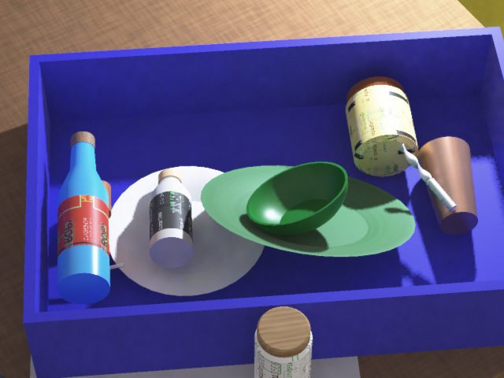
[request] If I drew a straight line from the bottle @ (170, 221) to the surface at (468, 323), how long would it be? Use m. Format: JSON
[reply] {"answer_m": 0.4}
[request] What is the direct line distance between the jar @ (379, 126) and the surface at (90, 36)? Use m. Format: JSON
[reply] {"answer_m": 0.5}
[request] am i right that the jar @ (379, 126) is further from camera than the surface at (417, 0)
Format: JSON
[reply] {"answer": false}
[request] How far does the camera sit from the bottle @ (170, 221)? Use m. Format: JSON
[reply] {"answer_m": 1.6}
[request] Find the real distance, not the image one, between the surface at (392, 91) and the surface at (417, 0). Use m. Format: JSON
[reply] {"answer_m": 0.3}
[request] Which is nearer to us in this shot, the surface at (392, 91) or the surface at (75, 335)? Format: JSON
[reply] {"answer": "surface at (75, 335)"}
